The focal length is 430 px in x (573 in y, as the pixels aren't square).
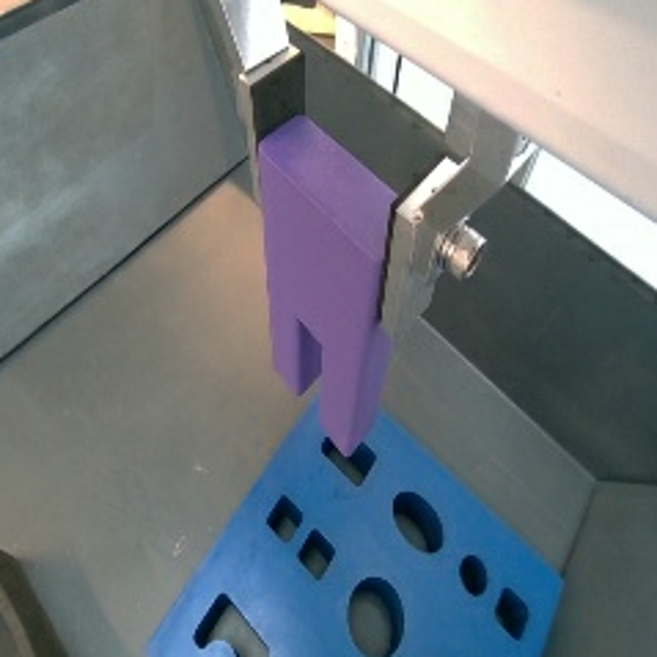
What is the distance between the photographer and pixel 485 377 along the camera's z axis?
47.5 cm

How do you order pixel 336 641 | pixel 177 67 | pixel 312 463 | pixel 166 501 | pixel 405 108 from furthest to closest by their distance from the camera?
pixel 177 67, pixel 405 108, pixel 166 501, pixel 312 463, pixel 336 641

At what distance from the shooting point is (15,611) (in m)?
0.300

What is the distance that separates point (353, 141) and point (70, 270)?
337mm

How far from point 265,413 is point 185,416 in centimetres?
8.1

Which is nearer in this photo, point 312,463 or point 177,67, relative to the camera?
point 312,463

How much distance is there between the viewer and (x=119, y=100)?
19.51 inches

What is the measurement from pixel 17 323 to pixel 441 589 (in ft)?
1.513

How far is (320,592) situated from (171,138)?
43.3 cm

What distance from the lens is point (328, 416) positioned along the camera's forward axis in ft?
0.611

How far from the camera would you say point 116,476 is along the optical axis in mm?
401

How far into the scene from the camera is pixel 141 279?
19.58 inches

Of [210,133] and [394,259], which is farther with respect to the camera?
[210,133]

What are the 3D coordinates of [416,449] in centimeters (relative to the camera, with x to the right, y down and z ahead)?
(7.7, 8.0, 38.0)

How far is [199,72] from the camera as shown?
54.8cm

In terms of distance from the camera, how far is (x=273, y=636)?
0.311m

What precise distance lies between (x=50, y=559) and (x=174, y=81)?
16.64 inches

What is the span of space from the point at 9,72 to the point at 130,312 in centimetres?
22.2

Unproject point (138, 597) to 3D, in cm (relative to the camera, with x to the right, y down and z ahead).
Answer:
(-16.2, 17.3, 36.0)

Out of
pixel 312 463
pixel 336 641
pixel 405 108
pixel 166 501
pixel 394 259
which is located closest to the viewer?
pixel 394 259

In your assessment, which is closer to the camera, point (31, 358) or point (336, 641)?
point (336, 641)

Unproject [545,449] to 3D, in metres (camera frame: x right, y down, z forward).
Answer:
(0.223, 0.093, 0.444)

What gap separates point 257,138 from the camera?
13.6cm
